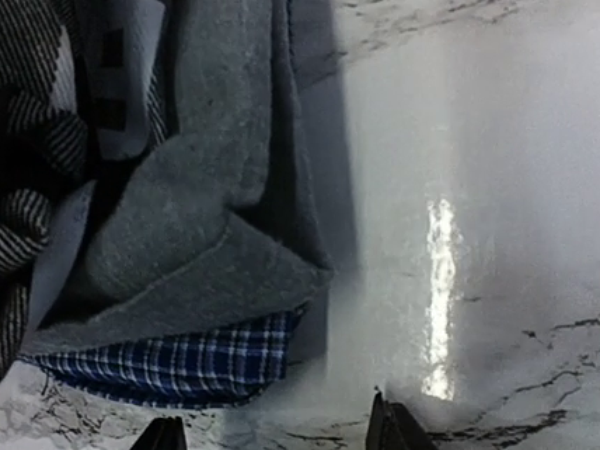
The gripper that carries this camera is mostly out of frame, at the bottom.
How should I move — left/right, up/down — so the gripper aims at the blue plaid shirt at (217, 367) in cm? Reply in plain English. 1.1 cm to the left and 1.5 cm up, roughly.
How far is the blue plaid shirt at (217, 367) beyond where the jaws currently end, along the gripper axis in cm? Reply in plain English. It's 0.7 cm.
